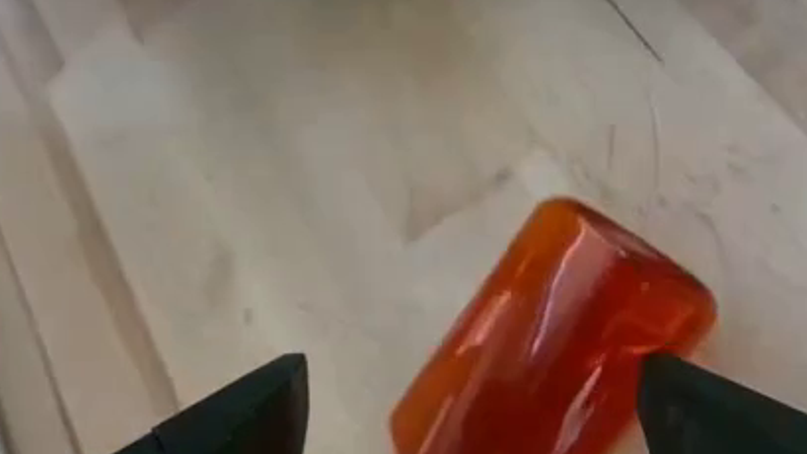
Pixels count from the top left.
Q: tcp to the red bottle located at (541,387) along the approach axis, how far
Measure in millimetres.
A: 17 mm
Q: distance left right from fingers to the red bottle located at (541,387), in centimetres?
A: right 1.5 cm
